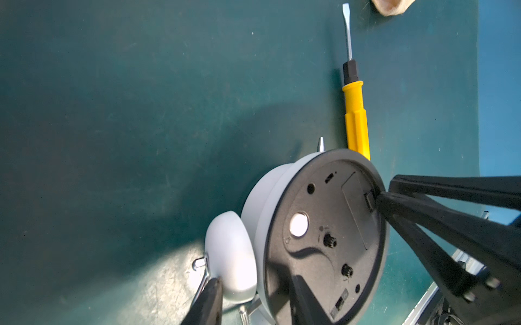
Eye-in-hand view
Question: Left/right offset of the white bell at pixel (231, 253) with respect to the end effector? Answer in millimeters.
Answer: 13 mm to the left.

Question: The white bell at pixel (231, 253) — depth?
A) 91 mm
B) 200 mm
Answer: A

